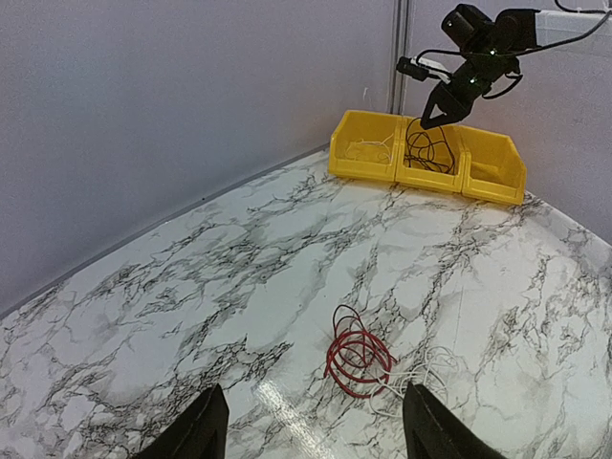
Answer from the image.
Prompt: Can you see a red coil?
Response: yes

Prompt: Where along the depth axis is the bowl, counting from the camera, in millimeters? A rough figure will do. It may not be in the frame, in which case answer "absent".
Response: absent

